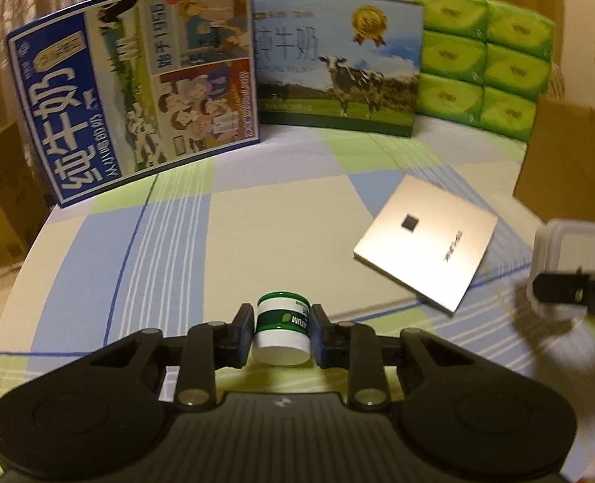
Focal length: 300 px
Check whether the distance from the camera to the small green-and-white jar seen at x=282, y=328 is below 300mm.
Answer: Yes
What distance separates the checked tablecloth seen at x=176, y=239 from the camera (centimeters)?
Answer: Approximately 24.3cm.
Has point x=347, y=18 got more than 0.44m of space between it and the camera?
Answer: No
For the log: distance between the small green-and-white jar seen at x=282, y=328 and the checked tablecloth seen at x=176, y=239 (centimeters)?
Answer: The distance is about 15.3cm.
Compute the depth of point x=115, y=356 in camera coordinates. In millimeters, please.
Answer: 74mm, roughly.
